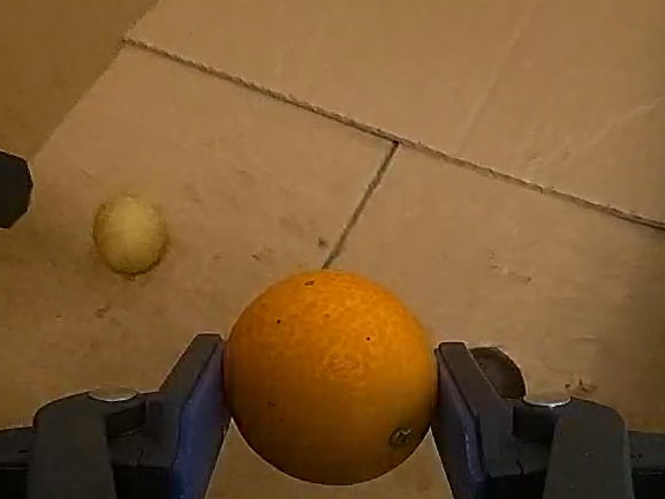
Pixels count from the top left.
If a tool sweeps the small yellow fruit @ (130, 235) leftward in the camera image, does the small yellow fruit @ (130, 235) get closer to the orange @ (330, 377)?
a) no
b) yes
a
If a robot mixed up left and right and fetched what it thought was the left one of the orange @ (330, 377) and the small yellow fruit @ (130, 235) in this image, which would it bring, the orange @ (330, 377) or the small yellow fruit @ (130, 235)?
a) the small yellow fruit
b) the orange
b
